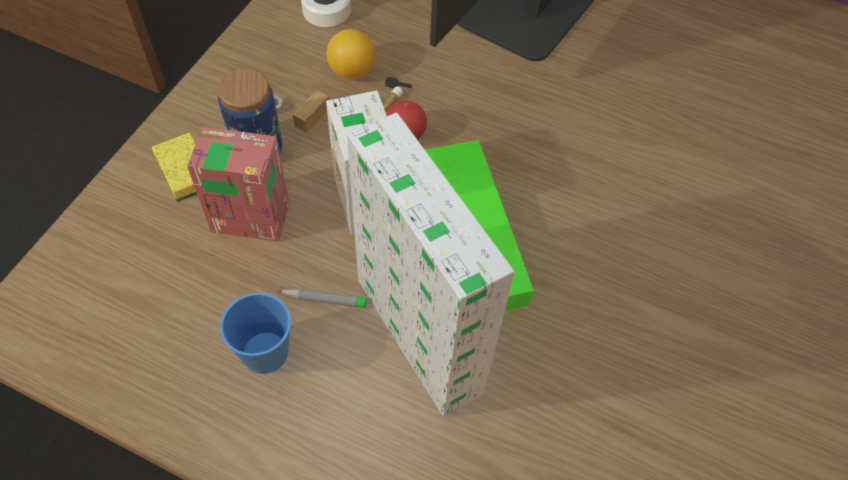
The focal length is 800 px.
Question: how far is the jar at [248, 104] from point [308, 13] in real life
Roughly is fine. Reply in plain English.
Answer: Close to 31 cm.

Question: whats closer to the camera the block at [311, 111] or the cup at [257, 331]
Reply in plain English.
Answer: the cup

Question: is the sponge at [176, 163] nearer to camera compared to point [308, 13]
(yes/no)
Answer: Yes

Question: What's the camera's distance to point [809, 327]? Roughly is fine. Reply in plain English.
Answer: I'd say 103 cm.

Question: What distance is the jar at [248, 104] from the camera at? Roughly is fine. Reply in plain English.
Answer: Approximately 103 cm.

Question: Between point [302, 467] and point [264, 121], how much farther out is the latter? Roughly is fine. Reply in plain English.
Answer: 15 cm.

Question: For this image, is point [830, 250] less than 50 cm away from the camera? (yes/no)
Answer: No

